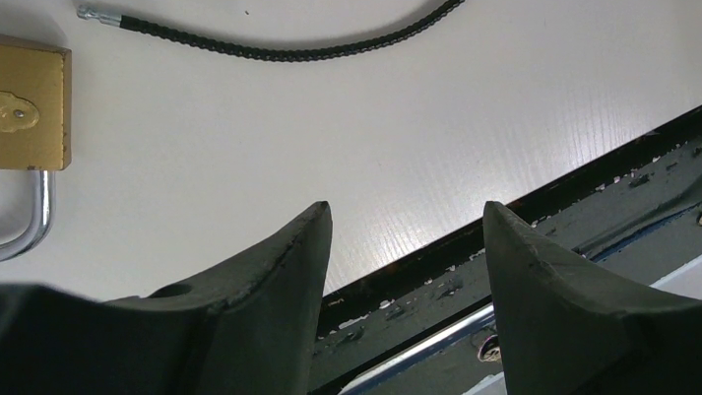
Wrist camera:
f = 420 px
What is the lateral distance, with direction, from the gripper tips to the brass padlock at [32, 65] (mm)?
Seen from the wrist camera, the brass padlock at [32, 65] is offset from the fingertips by 141 mm left.
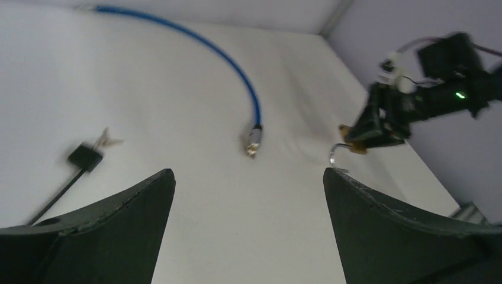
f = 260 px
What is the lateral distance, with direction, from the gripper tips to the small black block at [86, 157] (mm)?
Seen from the wrist camera, the small black block at [86, 157] is offset from the fingertips by 230 mm left.
